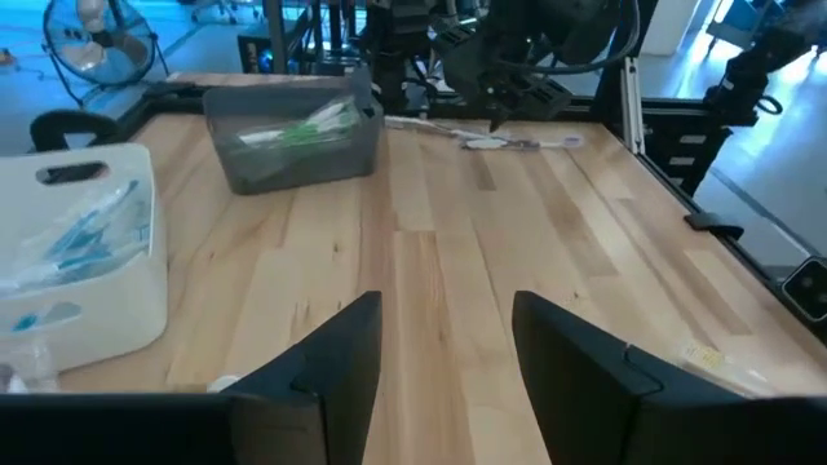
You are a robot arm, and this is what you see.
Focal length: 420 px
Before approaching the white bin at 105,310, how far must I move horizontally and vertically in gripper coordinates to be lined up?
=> left by 21.9 centimetres, then down by 8.6 centimetres
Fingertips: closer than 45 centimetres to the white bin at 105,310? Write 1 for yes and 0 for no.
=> 1
